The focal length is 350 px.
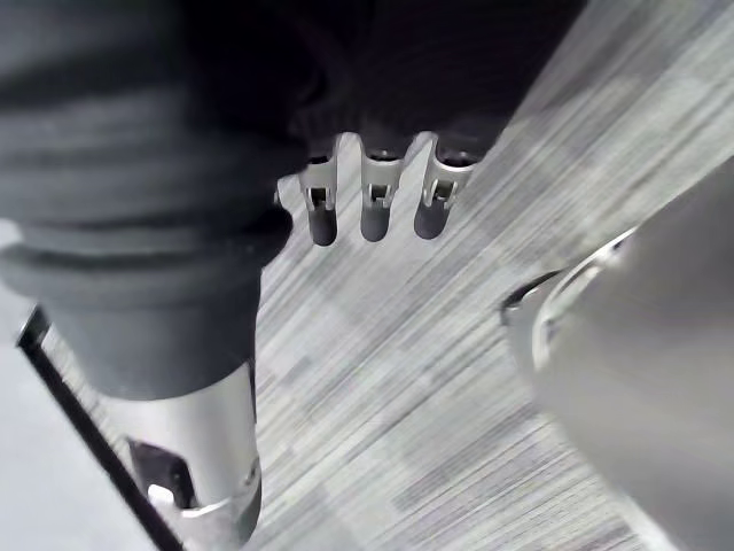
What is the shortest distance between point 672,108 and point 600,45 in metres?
0.12

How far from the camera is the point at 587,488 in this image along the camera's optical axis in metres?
0.52

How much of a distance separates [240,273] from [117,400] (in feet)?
0.10

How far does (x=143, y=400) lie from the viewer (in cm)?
6.1

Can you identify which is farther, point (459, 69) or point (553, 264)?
point (553, 264)

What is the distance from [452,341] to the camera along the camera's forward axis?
0.58m

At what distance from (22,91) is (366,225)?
17.0 cm

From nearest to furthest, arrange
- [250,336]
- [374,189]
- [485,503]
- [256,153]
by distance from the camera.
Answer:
1. [256,153]
2. [250,336]
3. [374,189]
4. [485,503]

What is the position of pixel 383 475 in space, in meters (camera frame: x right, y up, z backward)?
(0.054, -0.344, -0.649)

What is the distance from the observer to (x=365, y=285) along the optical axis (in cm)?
62.2

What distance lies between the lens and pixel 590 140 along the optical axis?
1.538 ft

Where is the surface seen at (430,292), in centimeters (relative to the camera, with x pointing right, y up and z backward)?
(12.6, -0.3, -58.0)

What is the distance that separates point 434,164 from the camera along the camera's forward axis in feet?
0.40

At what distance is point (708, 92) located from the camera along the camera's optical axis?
0.42 metres

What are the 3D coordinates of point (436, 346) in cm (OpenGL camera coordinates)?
(13.7, -9.4, -58.6)

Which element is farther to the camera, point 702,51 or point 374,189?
point 702,51

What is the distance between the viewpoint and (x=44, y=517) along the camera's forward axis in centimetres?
73.7

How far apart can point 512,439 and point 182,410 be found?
608mm

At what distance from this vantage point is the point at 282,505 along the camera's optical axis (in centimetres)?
74.5

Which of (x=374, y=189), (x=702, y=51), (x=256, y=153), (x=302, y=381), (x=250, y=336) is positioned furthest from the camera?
(x=302, y=381)

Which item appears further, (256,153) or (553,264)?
(553,264)

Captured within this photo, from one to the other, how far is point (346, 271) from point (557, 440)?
1.409ft
